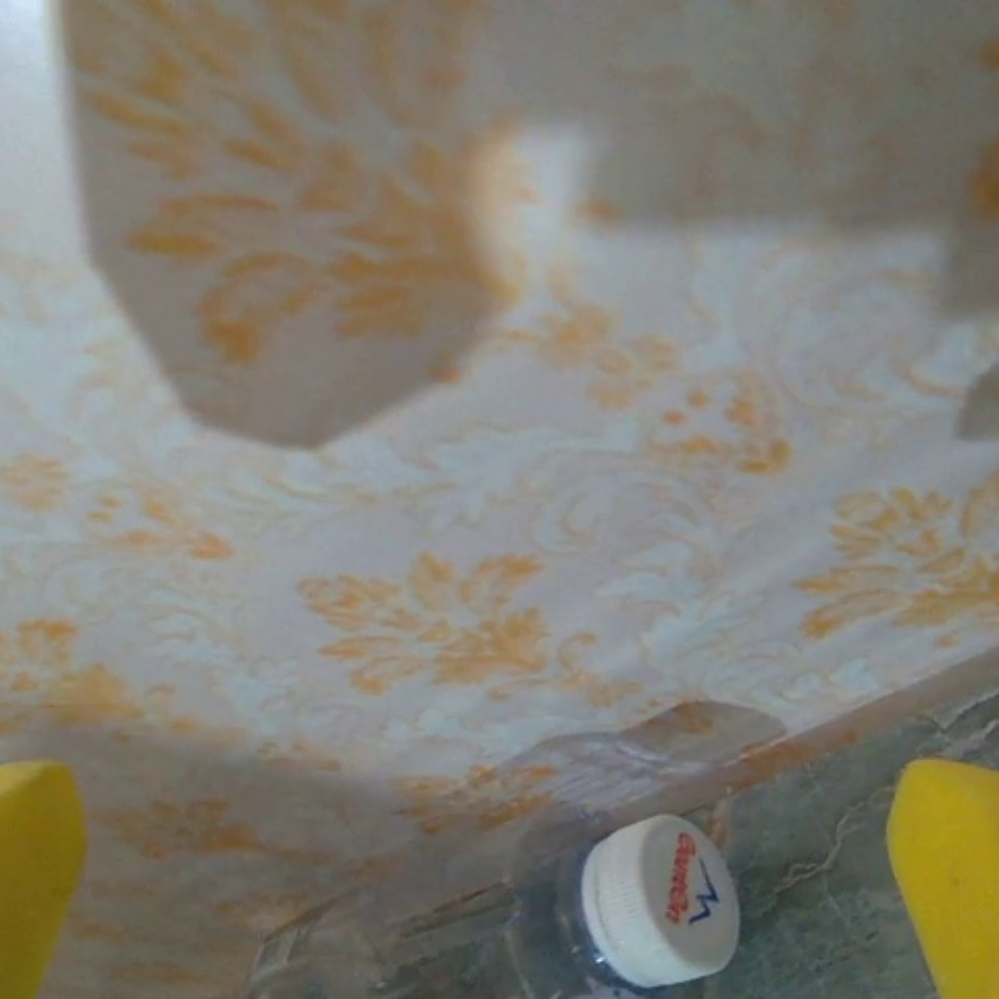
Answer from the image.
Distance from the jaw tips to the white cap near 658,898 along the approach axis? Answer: About 43 mm.
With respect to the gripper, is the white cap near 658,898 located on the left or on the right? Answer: Right.
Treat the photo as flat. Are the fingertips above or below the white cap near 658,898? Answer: Above.
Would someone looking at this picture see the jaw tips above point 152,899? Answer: Yes.
